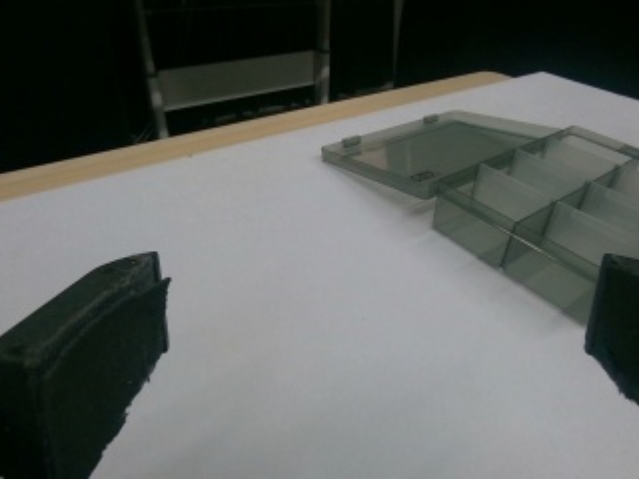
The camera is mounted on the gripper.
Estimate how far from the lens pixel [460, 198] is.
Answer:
It's 29.2 centimetres away.
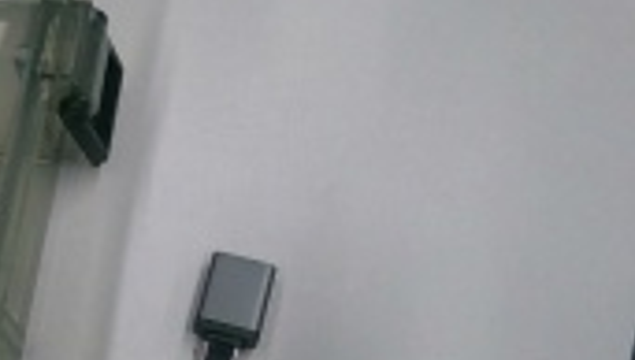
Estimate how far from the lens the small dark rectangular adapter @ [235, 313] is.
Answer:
It's 17.1 centimetres away.
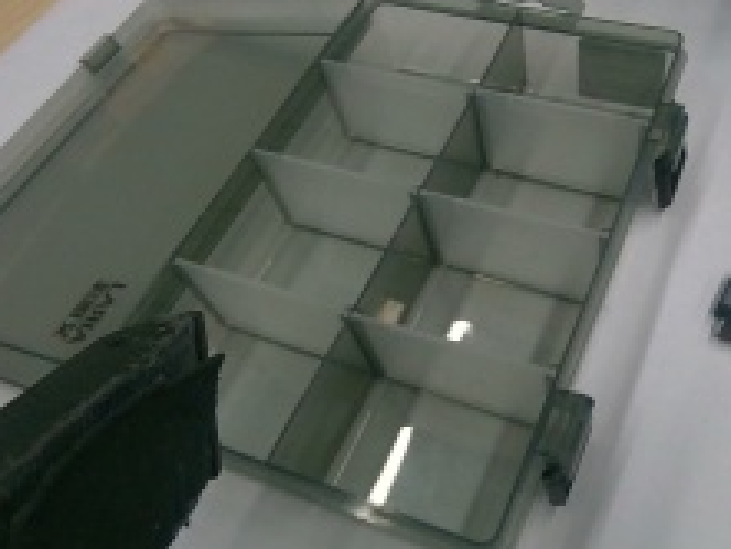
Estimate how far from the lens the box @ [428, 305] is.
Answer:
It's 25.7 centimetres away.
